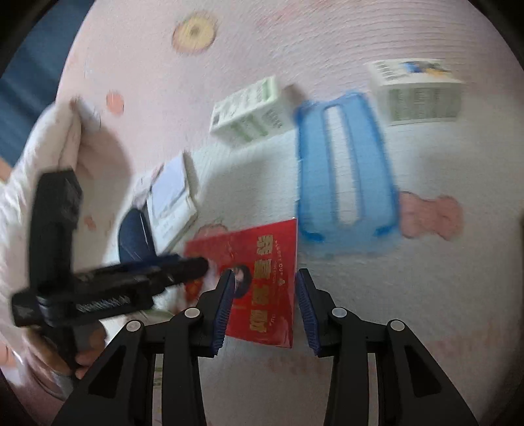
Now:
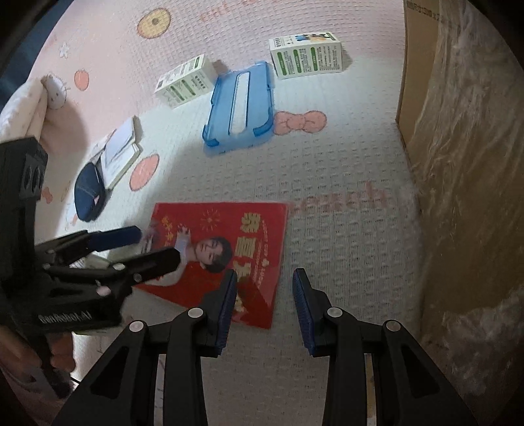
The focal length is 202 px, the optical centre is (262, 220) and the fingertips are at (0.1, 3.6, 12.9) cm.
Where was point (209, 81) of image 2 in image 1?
[286, 117]
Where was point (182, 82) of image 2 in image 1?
[249, 118]
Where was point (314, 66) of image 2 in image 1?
[436, 111]
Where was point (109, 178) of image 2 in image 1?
[160, 242]
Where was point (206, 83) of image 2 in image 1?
[283, 120]
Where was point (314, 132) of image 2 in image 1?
[452, 238]
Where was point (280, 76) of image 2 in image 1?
[389, 120]
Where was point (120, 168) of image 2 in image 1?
[173, 233]
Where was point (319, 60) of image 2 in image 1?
[442, 105]
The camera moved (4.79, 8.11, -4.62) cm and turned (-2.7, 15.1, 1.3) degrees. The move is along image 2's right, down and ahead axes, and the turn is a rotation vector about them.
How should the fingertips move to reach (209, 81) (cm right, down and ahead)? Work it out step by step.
Match in image 1: (286, 117)
Lens distortion: too large to triangulate
Estimated depth ~ 22.0 cm
Right of the camera ~ -7.2 cm
Down from the camera ~ -19.0 cm
From the fingertips = (right, down, depth) - fingertips = (-7.2, -19.0, 22.0) - (0.1, 3.6, 12.9) = (-7.3, -22.6, 9.1) cm
Between the fingers? no
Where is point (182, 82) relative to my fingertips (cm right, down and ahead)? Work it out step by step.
Match in image 1: (249, 118)
Lens distortion: too large to triangulate
Estimated depth ~ 21.3 cm
Right of the camera ~ -11.0 cm
Down from the camera ~ -19.1 cm
From the fingertips = (right, down, depth) - fingertips = (-11.0, -19.1, 21.3) - (0.1, 3.6, 12.9) = (-11.1, -22.7, 8.4) cm
Between the fingers? no
